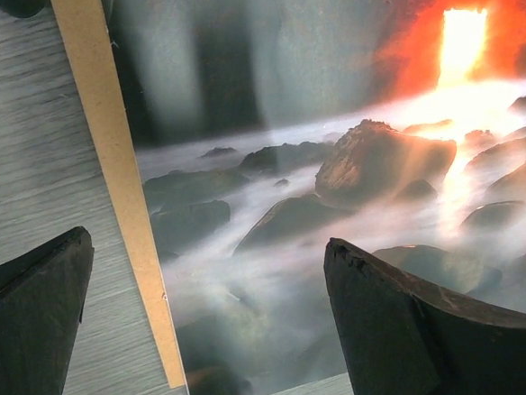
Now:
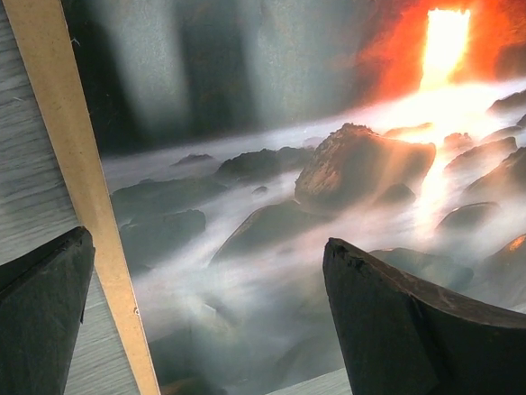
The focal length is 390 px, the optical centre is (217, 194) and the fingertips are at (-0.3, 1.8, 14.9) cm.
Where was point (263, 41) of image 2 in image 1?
[283, 42]
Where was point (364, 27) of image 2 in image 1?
[380, 27]
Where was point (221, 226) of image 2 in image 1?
[244, 216]
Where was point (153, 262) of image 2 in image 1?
[181, 250]
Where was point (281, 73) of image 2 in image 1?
[301, 71]
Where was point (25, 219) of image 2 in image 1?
[67, 205]
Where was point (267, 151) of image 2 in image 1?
[287, 146]
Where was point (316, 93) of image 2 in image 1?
[335, 90]
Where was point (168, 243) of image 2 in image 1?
[195, 231]
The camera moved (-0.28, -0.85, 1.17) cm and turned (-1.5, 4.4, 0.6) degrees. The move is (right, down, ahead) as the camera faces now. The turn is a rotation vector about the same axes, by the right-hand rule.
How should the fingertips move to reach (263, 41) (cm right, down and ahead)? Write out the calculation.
Match in image 1: (283, 42)
Lens distortion: small, but the parallax is too slight for a reliable depth
Depth ≈ 14.1 cm
Right of the camera = (x − centre x) × depth / focal length = (263 − 217) × 14.1 / 390 = 1.7 cm
Down from the camera = (y − centre y) × depth / focal length = (41 − 194) × 14.1 / 390 = -5.5 cm
From the fingertips = (right, down, depth) − fingertips = (1.7, -5.5, 14.1) − (-0.3, 1.8, 14.9) = (2.0, -7.3, -0.8) cm
Would the fingertips close on that exact spot? no
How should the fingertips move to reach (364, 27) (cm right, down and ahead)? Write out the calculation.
Match in image 1: (380, 27)
Lens distortion: small
With the camera's turn undone = (380, 27) rotated by (1.5, -4.4, -0.6) degrees = (346, 18)
Disparity in x = 346 − 364 = -18 px
Pixels from centre = 346 − 217 = 129 px
Depth = (focal length × move right − pixels from centre × move ahead) / disparity = (390 × (-0.28) − 129 × 1.17) / (-18) = (-109.2 − 150.93) / (-18) = -260.13 / (-18) = 14.5 cm
Right of the camera = (x − centre x) × depth / focal length = (364 − 217) × 14.5 / 390 = 5.5 cm
Down from the camera = (y − centre y) × depth / focal length = (27 − 194) × 14.5 / 390 = -6.2 cm
From the fingertips = (right, down, depth) − fingertips = (5.5, -6.2, 14.5) − (-0.3, 1.8, 14.9) = (5.8, -8.0, -0.4) cm
Would the fingertips close on that exact spot? no
